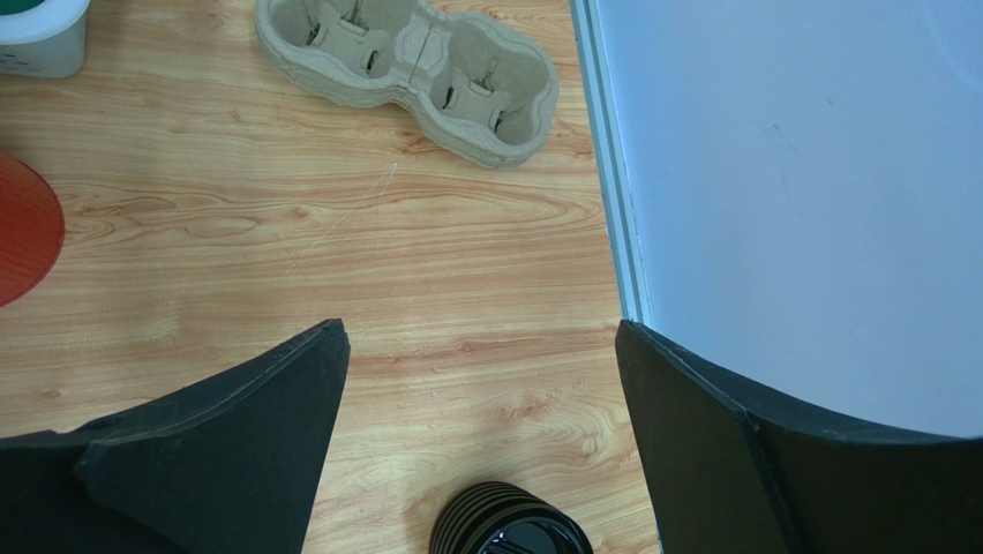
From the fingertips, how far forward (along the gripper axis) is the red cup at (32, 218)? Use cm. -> 11.9
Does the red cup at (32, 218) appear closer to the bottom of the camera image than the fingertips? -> no
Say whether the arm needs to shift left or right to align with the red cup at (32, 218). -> left
